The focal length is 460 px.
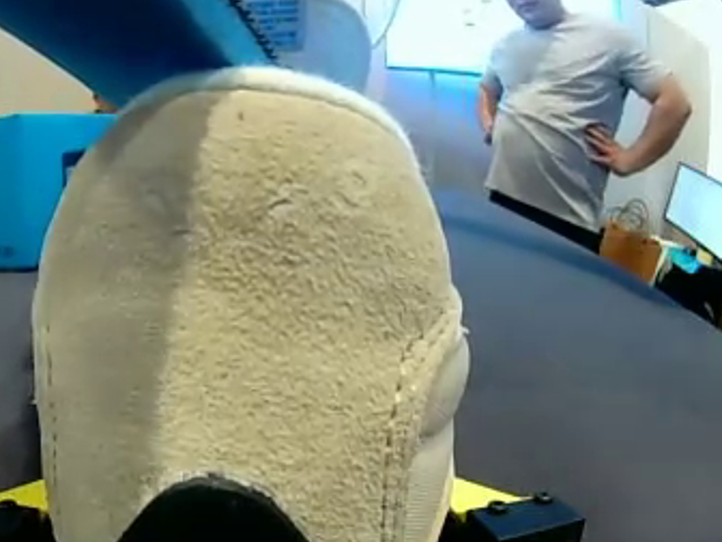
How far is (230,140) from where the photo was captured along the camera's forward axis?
0.069m

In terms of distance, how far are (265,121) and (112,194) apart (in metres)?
0.029

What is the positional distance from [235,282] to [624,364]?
28.5cm

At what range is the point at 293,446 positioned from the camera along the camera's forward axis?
65mm

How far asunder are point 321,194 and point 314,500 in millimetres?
48

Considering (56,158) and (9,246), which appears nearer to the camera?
(9,246)

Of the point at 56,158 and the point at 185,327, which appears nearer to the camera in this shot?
the point at 185,327

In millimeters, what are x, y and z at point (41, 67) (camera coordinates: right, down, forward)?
(-1650, -1170, 1848)

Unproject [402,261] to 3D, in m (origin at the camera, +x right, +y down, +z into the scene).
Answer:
(0.007, -0.002, 0.077)

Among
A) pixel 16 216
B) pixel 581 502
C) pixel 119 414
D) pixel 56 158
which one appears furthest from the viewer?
pixel 56 158

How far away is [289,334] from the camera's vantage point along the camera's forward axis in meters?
0.068

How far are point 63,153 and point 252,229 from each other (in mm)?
414

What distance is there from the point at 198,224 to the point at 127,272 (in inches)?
0.56

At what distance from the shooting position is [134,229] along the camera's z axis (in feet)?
0.220

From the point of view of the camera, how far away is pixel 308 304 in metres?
0.070

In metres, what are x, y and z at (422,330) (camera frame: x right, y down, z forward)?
(0.011, 0.010, 0.078)

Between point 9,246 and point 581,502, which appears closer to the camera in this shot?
point 581,502

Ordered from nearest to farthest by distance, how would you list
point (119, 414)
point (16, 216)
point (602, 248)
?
point (119, 414), point (16, 216), point (602, 248)

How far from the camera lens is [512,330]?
0.981 feet

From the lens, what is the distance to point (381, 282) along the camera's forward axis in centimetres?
7.5

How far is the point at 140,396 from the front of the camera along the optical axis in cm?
6.2

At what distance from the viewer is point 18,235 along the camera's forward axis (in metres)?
0.306

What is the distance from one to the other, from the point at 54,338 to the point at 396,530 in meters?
0.069
